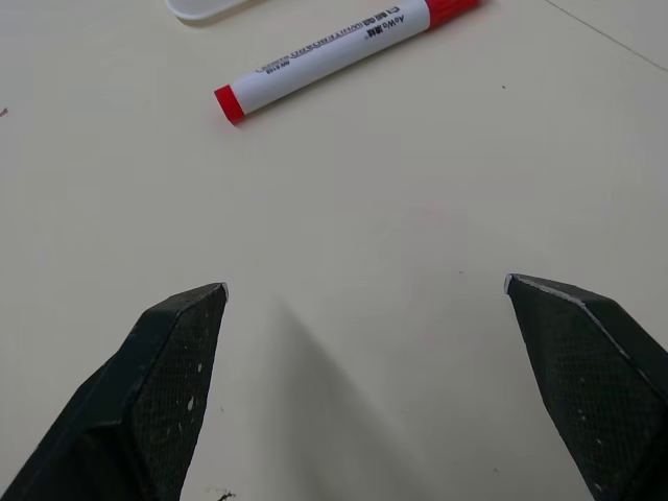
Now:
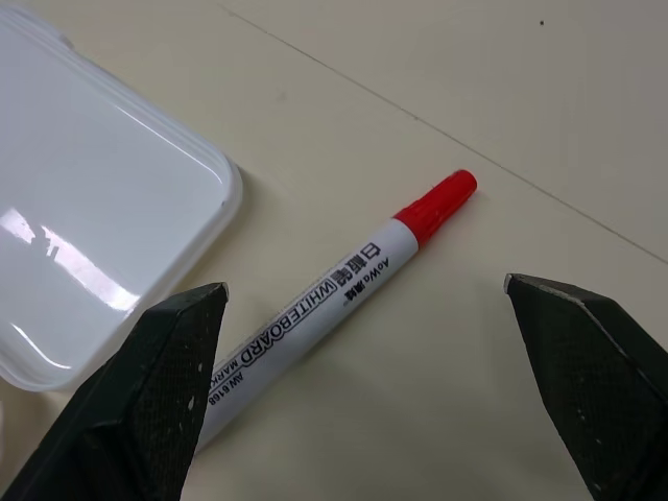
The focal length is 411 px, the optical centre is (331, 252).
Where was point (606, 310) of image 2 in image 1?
on the gripper
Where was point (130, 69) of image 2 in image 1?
out of view
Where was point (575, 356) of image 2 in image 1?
on the gripper
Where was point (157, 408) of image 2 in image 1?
on the gripper
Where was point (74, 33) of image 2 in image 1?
out of view
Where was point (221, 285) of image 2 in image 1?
on the gripper
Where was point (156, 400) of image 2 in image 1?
on the gripper
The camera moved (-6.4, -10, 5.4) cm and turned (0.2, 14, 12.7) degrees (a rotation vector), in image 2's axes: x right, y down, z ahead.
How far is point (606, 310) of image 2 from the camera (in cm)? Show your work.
Match in image 1: it moves with the camera, so can't triangulate
Depth ≈ 7.1 cm
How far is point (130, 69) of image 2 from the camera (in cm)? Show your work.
Match in image 1: out of view, so can't triangulate
Depth ≈ 16.9 cm
